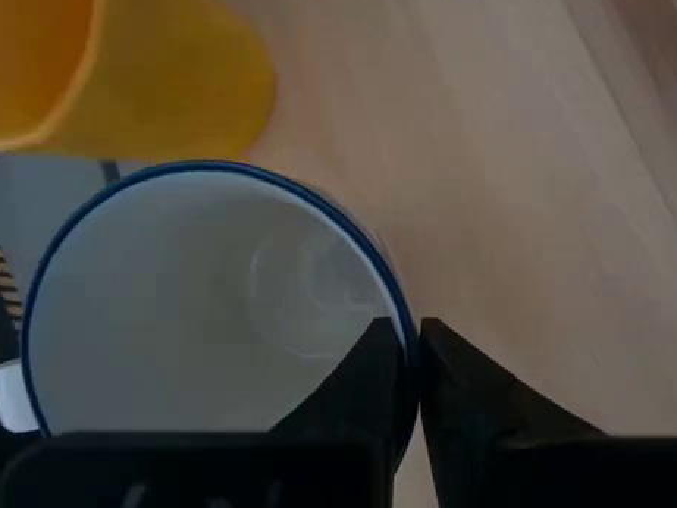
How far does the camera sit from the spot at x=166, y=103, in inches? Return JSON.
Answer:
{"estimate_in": 6.9}
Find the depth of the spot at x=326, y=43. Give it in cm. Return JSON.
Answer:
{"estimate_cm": 21.0}
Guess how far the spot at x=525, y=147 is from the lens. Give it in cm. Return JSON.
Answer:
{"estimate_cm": 17.5}
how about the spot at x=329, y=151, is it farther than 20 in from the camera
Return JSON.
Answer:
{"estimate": false}
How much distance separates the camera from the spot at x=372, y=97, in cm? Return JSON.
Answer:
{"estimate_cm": 20.2}
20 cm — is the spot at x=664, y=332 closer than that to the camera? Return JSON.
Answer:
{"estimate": true}
